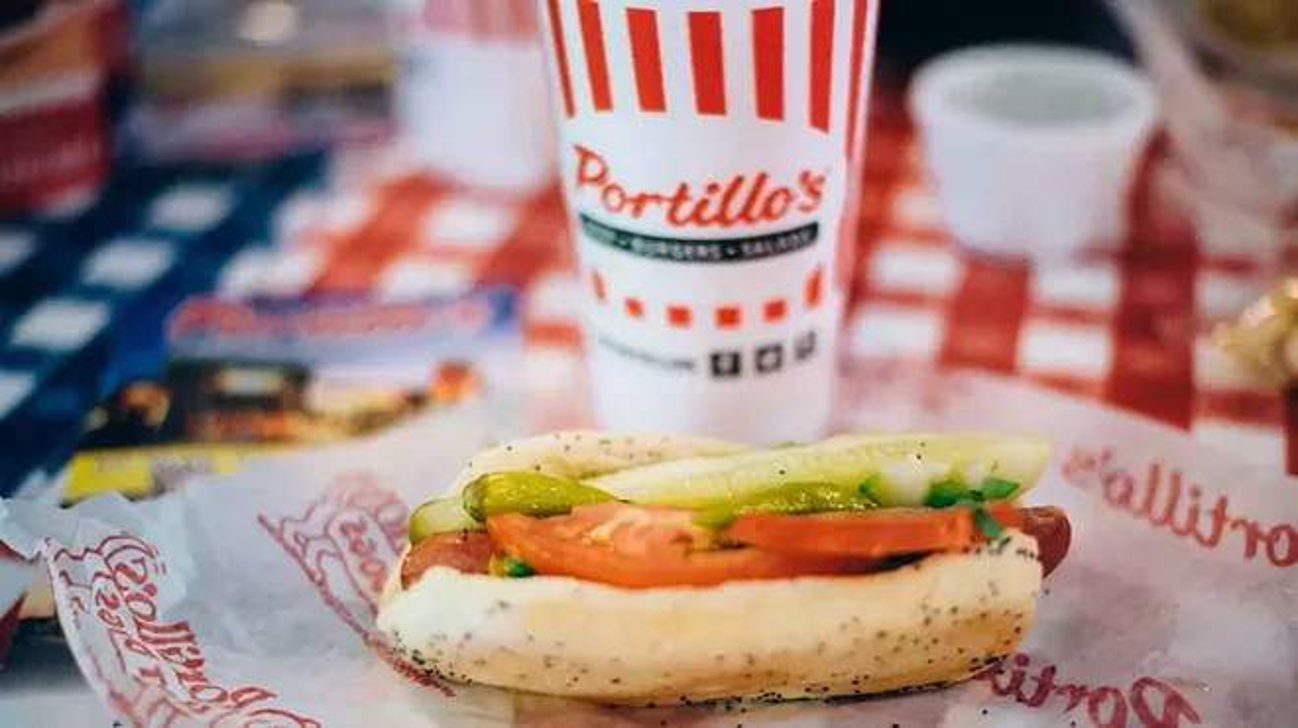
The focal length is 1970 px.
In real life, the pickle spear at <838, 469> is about 11.0 centimetres long.
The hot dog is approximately 5.9 centimetres in width.
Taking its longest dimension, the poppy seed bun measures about 14.6 centimetres.
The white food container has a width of 7.3 centimetres.
